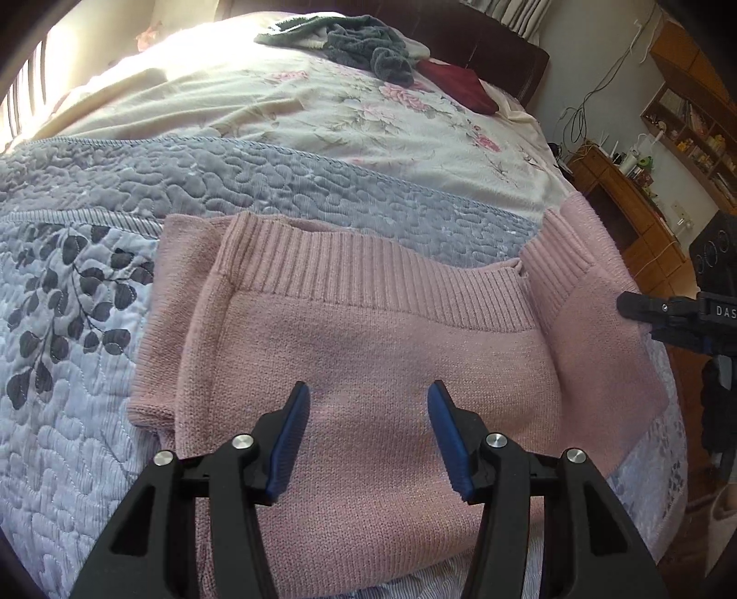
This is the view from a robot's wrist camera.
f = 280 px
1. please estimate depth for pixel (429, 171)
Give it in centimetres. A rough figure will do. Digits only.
39
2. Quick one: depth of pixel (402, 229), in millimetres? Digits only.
319
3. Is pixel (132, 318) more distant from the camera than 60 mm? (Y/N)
Y.
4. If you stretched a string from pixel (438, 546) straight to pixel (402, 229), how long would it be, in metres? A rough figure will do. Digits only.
0.31
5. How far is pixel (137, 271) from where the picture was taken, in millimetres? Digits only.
161
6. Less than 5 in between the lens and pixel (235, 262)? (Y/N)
N.
